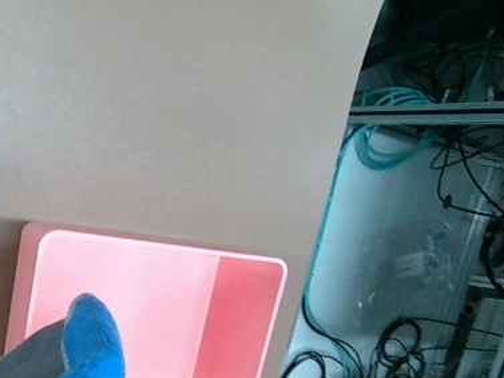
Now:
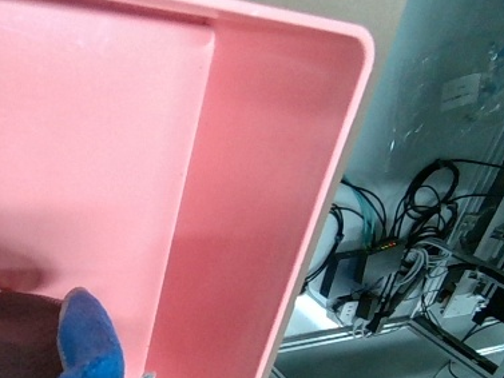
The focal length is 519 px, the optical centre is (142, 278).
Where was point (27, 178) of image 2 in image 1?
[127, 318]
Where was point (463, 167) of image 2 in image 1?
[423, 324]
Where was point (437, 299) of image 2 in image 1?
out of view
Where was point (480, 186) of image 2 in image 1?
[441, 340]
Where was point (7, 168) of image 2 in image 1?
[119, 313]
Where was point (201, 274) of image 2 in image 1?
[214, 373]
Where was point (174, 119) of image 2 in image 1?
[200, 291]
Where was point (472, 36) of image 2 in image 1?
[412, 225]
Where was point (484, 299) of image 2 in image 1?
out of view
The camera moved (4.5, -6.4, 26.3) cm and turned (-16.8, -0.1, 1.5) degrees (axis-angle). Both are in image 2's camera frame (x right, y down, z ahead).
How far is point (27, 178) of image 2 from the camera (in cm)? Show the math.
In image 1: (127, 318)
Lens distortion: small
Without the rotation = (127, 318) rotated by (16.8, 0.1, -1.5) degrees = (127, 164)
Parallax in x = 127 − 27 = 100 px
Pixels from centre = 127 − 142 = -15 px
Depth = (focal length × move right − pixels from centre × move ahead) / parallax = (519 × 4.5 − (-15) × 26.3) / 100 = (2335.5 − (-394.5)) / 100 = 2730 / 100 = 27.3 cm
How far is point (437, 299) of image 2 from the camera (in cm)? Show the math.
In image 1: out of view, so can't triangulate
Estimated depth ≈ 178.5 cm
